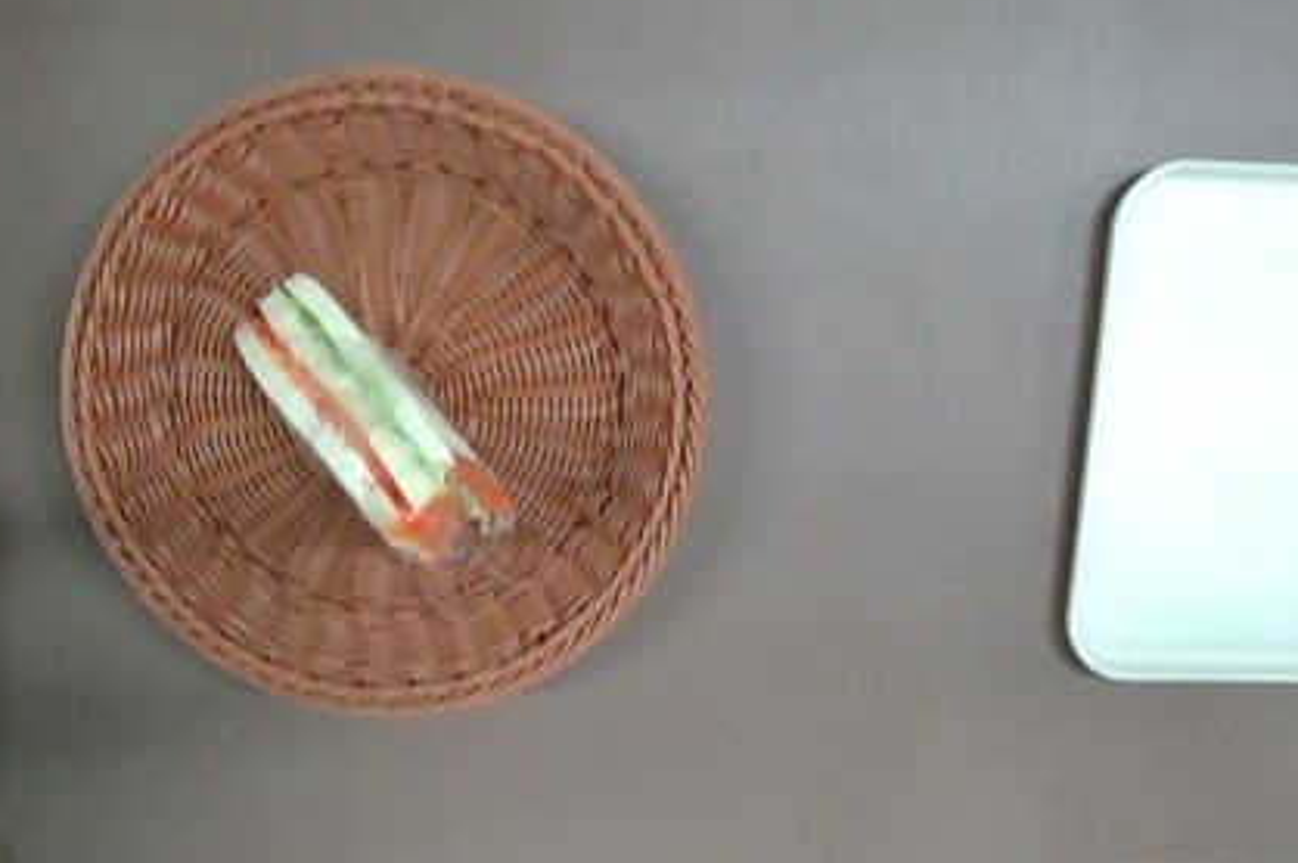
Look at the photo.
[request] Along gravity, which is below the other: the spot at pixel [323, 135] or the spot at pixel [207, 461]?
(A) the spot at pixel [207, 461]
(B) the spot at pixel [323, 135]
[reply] (A) the spot at pixel [207, 461]
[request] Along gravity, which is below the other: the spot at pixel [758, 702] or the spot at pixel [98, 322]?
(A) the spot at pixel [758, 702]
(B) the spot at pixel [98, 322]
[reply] (A) the spot at pixel [758, 702]
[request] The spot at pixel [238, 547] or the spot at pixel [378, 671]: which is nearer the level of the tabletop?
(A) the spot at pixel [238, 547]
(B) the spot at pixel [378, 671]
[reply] (A) the spot at pixel [238, 547]
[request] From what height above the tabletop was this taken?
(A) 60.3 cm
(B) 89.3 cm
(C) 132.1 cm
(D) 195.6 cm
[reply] (A) 60.3 cm
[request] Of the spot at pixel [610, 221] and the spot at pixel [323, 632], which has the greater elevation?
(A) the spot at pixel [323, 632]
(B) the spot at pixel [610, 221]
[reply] (B) the spot at pixel [610, 221]
